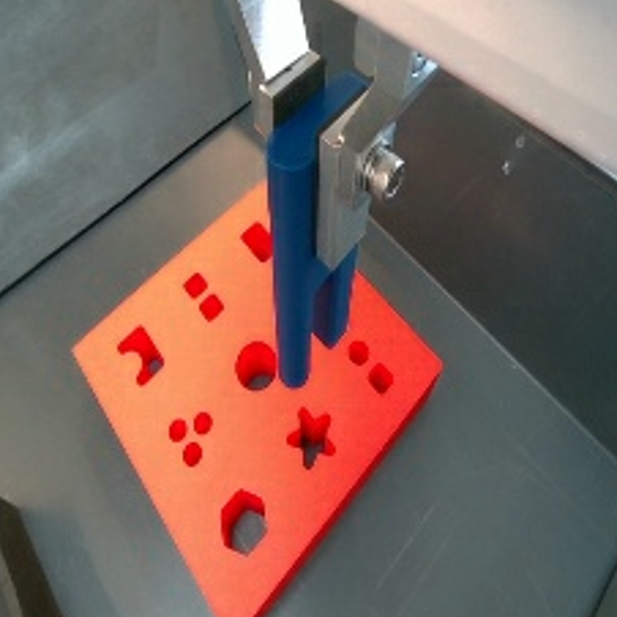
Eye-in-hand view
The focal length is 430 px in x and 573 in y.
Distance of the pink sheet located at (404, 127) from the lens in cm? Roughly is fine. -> I don't see a pink sheet.
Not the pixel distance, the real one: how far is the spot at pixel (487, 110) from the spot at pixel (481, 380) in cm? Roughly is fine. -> It's about 19 centimetres.
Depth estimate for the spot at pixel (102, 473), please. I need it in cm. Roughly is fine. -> 37 centimetres, roughly.
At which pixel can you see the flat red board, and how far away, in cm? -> (197, 490), 32 centimetres
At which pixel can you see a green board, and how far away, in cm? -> I don't see a green board.
